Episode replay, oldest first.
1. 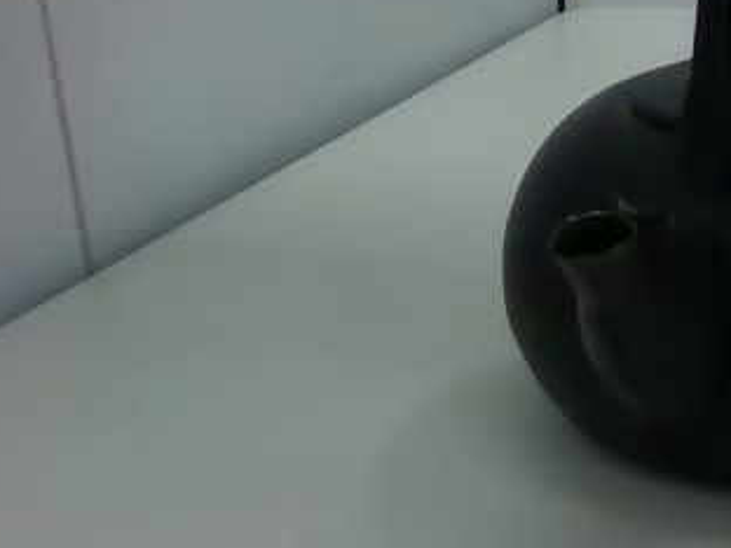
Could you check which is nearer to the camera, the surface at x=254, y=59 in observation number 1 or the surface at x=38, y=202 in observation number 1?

the surface at x=38, y=202 in observation number 1

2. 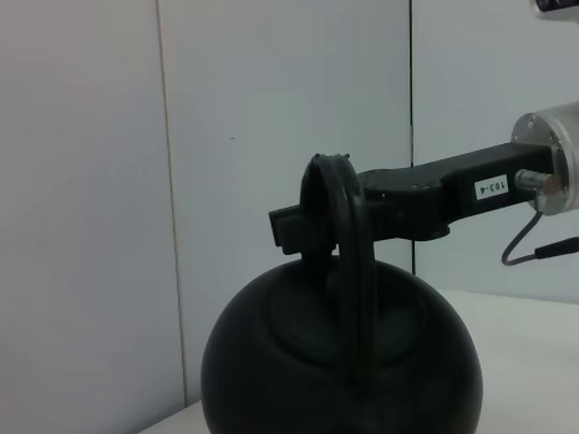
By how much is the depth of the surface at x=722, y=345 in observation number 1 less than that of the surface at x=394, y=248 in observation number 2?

588 mm

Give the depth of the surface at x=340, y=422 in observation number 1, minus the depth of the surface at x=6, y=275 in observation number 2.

-88 mm

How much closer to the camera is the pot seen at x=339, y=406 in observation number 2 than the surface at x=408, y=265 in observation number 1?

215 mm

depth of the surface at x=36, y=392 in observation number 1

429 mm

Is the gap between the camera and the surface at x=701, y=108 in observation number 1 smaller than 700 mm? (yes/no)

yes

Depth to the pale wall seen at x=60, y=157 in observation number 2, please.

505 mm

